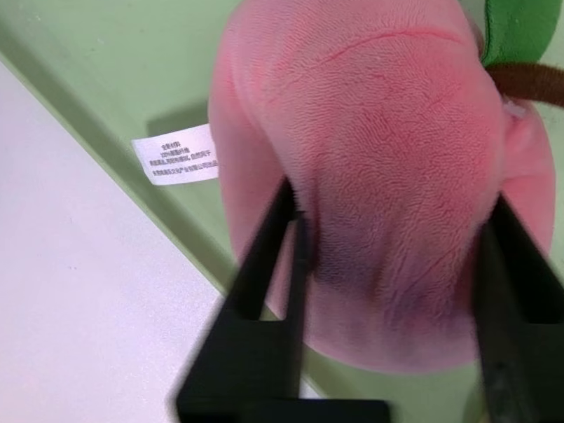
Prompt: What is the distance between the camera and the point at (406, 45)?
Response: 8.6 cm.

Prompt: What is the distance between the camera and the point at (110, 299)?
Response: 21.3 cm.

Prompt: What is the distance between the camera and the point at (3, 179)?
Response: 21.4 cm.

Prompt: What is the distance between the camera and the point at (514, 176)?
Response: 10.7 cm.

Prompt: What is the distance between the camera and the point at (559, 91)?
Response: 9.6 cm.

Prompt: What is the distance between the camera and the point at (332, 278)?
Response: 9.8 cm.

